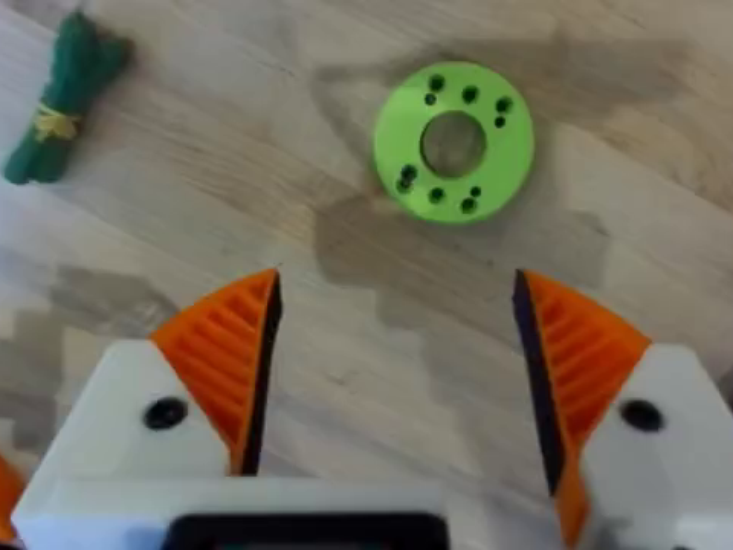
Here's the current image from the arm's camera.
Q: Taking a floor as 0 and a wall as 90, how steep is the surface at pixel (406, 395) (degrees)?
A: 0
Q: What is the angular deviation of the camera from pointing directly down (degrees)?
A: 17
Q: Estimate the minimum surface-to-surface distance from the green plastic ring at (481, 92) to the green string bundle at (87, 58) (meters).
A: 0.144
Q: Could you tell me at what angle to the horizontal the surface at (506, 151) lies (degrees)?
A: 0
